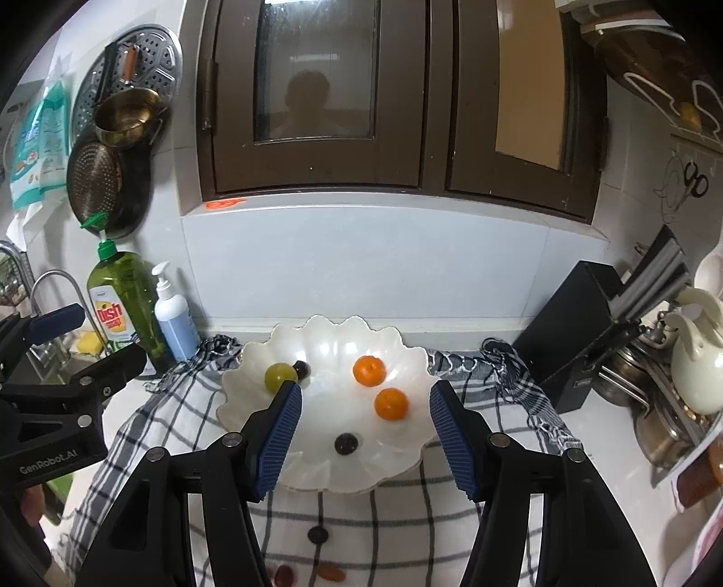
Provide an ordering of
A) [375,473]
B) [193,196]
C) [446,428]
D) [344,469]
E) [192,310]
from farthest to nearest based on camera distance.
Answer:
[192,310] → [193,196] → [344,469] → [375,473] → [446,428]

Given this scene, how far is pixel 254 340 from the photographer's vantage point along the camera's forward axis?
1.507 feet

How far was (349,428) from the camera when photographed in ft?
1.142

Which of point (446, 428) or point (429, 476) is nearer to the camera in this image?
point (446, 428)

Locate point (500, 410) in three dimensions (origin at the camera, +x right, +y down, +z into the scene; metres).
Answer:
(0.211, 0.155, 0.378)

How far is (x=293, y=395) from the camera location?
0.110 metres

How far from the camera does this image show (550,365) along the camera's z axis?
366 millimetres

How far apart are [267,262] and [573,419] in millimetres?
563

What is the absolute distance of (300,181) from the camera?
39.9 centimetres

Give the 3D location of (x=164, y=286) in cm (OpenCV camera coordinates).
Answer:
(-31.1, -3.8, 34.9)

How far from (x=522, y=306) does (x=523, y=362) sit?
10.9 cm

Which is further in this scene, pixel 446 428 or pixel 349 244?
pixel 349 244

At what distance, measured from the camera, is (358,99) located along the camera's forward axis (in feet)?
1.106

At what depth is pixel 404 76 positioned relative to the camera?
30.7cm

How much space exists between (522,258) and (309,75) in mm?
457

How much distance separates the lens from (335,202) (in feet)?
1.209

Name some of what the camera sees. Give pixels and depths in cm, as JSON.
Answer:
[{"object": "checked cloth", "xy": [389, 519], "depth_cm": 24.8}]

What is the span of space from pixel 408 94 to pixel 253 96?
0.239 meters
